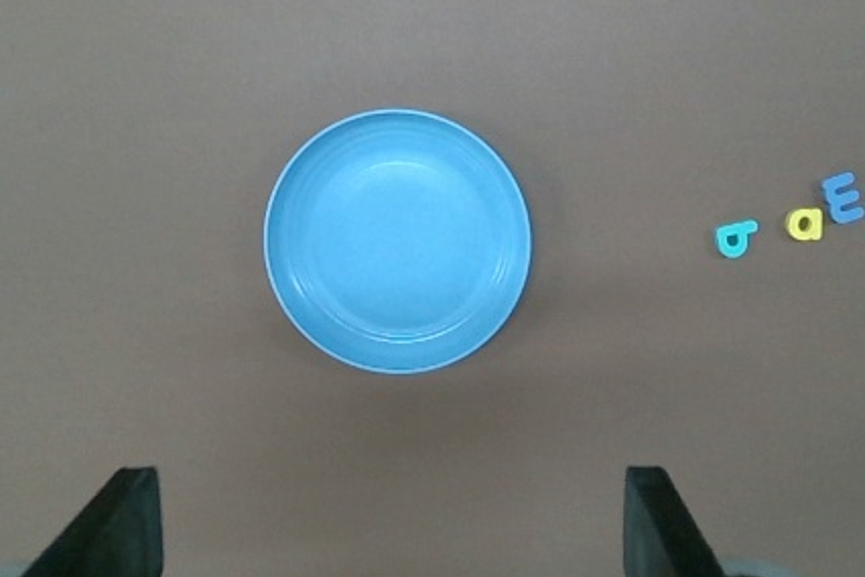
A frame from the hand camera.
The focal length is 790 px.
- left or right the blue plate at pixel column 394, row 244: Left.
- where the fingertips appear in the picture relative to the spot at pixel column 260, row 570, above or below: Above.
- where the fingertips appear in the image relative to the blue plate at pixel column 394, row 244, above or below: Below.
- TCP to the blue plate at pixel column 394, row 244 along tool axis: 434mm.
